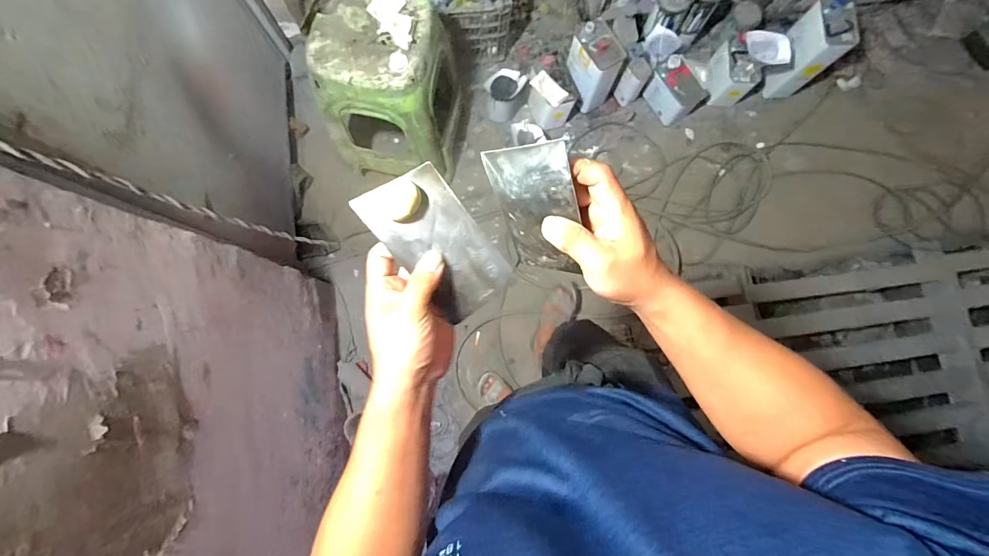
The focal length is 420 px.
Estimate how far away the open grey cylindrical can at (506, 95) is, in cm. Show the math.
Opposite edges: (506, 68), (506, 122)
Real size ≈ 18.8 cm
Size in pixels = 122 − 68 = 54 px
Depth = focal length × real size ÷ size in pixels = 420 × 18.8 ÷ 54 = 146.2 cm
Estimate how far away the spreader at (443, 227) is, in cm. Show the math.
Opposite edges: (387, 182), (487, 301)
Real size ≈ 13.2 cm
Size in pixels = √((487 − 387)² + (301 − 182)²) = 155 px
Depth = focal length × real size ÷ size in pixels = 420 × 13.2 ÷ 155 = 35.8 cm
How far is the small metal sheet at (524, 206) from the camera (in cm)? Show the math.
Opposite edges: (522, 145), (548, 269)
Real size ≈ 10.5 cm
Size in pixels = √((548 − 522)² + (269 − 145)²) = 127 px
Depth = focal length × real size ÷ size in pixels = 420 × 10.5 ÷ 127 = 34.7 cm
